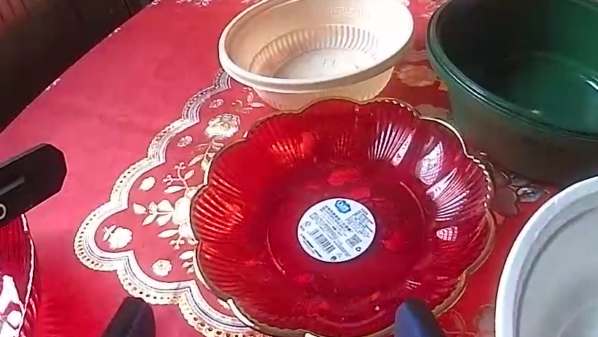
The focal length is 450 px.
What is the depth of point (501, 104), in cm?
20.4
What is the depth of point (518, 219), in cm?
22.9
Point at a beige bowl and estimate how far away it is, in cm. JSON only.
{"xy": [301, 46], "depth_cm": 38.0}
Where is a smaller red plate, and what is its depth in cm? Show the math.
Location: (342, 210)
Edges: (191, 221), (492, 221)
Apparent span = 492 - 191 = 301 px
Real span ≈ 15.9 cm
Depth = focal length * real span / apparent span = 450 * 15.9 / 301 = 23.8 cm
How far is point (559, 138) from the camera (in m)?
0.19
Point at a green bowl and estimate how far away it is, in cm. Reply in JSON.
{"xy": [553, 59], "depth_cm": 30.1}
